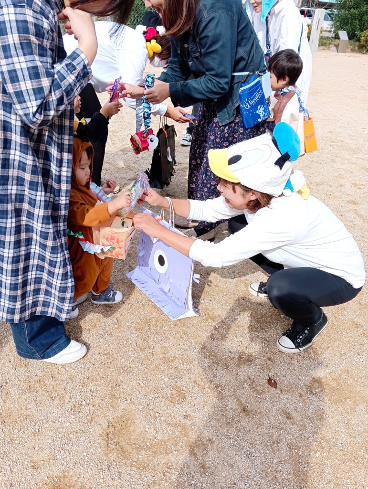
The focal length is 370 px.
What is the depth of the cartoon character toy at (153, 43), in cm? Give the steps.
Edge pixels: (149, 27), (155, 56)
Real span ≈ 16.9 cm
Apparent span = √((155 − 149)² + (56 − 27)²) = 30 px
Distance from the camera = focal length × real span ÷ apparent span = 370 × 16.9 ÷ 30 = 208.4 cm
